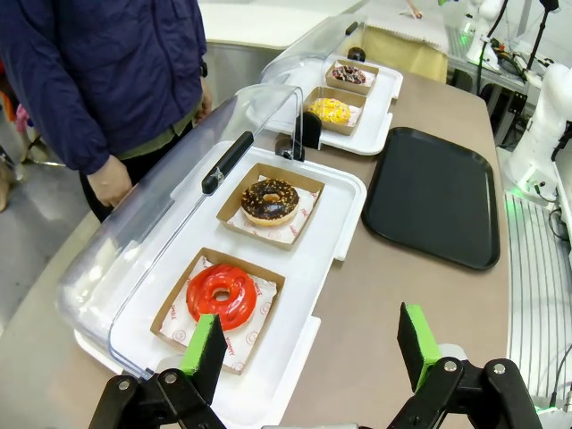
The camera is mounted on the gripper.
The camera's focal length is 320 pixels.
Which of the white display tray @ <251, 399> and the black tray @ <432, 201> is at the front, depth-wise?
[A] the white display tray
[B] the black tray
A
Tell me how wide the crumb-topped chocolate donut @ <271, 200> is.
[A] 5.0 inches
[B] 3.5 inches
B
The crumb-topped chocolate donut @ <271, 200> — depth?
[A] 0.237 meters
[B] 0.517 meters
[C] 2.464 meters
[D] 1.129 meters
B
